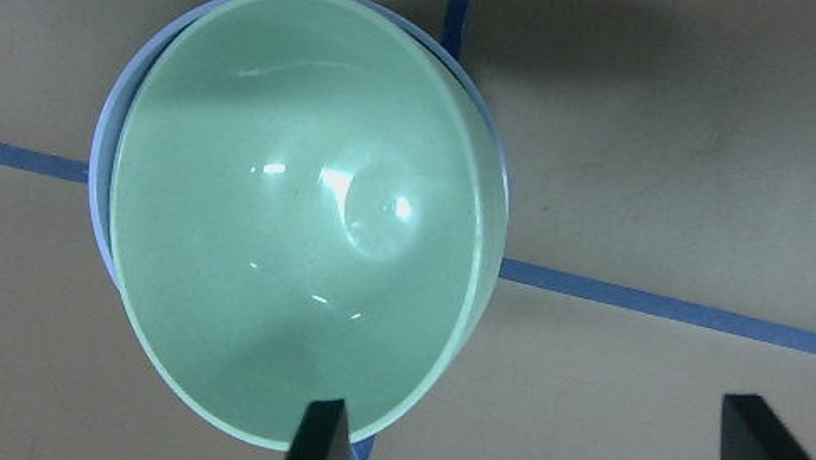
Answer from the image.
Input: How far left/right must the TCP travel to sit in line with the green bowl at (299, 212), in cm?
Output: Looks like 8.8 cm left.
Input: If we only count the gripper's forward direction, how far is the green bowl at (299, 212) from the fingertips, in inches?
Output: 7.1 in or so.
